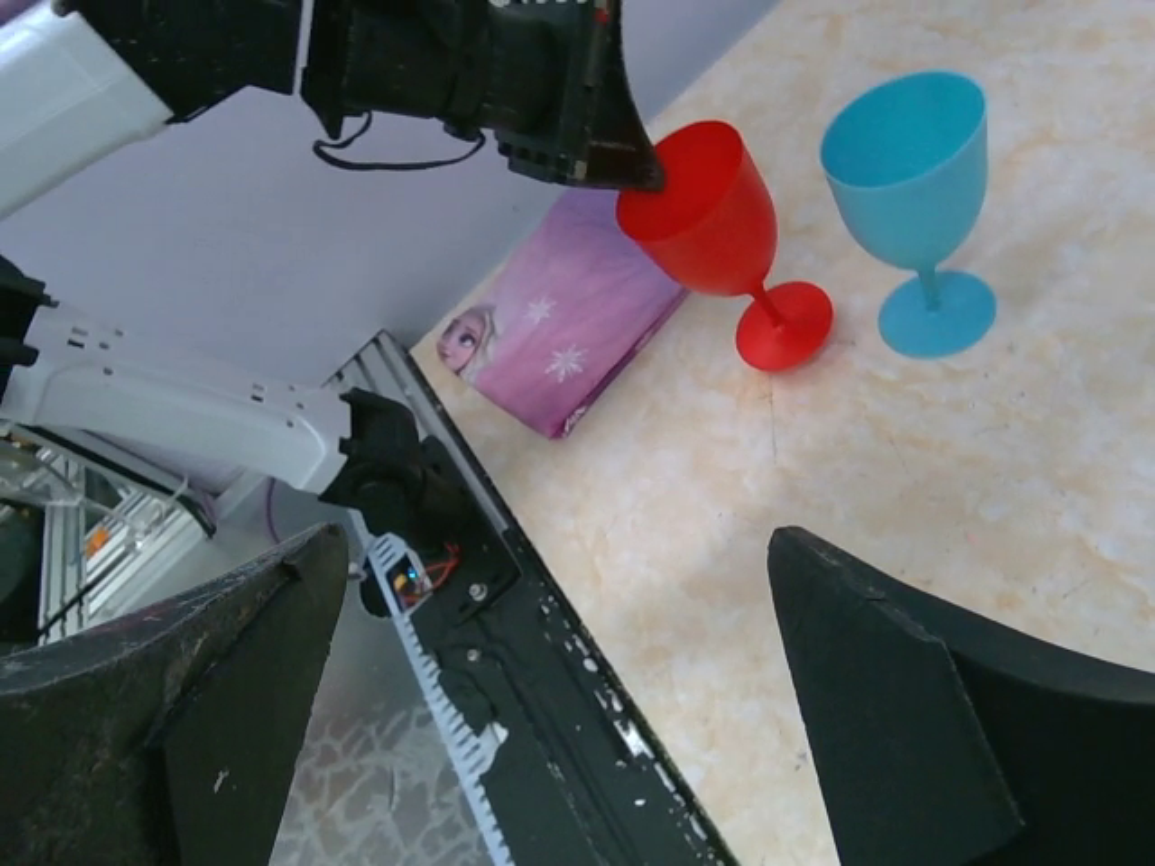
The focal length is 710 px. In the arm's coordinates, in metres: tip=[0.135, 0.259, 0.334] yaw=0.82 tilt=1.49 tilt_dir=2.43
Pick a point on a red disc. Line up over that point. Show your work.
Red disc: at (776, 347)
Going straight down, the gripper lands at: (847, 773)
Error right in the image: about 0.015 m (measured parallel to the ground, though from here the point appears left of the landing spot)
Error up in the image: about 0.283 m
Image right, in the arm's axes = (cos(yaw), sin(yaw)) = (cos(0.82), sin(0.82)) = (0.682, 0.731)
Image up, in the arm's axes = (-sin(yaw), cos(yaw)) = (-0.731, 0.682)
Move = error right * image right + error up * image up = 0.015 * (0.682, 0.731) + 0.283 * (-0.731, 0.682) = (-0.197, 0.204) m
Target = tip + move = (0.135, 0.259) + (-0.197, 0.204) = (-0.062, 0.463) m
Length of the move = sqrt((-0.197)^2 + 0.204^2) = 0.284 m
Lined up before moving (within 0.02 m)? 0.284 >= 0.02, so no
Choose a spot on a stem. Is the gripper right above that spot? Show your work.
Stem: at (928, 278)
Going straight down, the gripper lands at: (847, 773)
Error right in the image: about 0.118 m
Error up in the image: about 0.266 m
Image right, in the arm's axes = (cos(yaw), sin(yaw)) = (cos(0.82), sin(0.82)) = (0.682, 0.731)
Image up, in the arm's axes = (-sin(yaw), cos(yaw)) = (-0.731, 0.682)
Move = error right * image right + error up * image up = 0.118 * (0.682, 0.731) + 0.266 * (-0.731, 0.682) = (-0.114, 0.268) m
Target = tip + move = (0.135, 0.259) + (-0.114, 0.268) = (0.021, 0.527) m
Length of the move = sqrt((-0.114)^2 + 0.268^2) = 0.291 m
Lined up (within 0.02 m)? 0.291 >= 0.02, so no
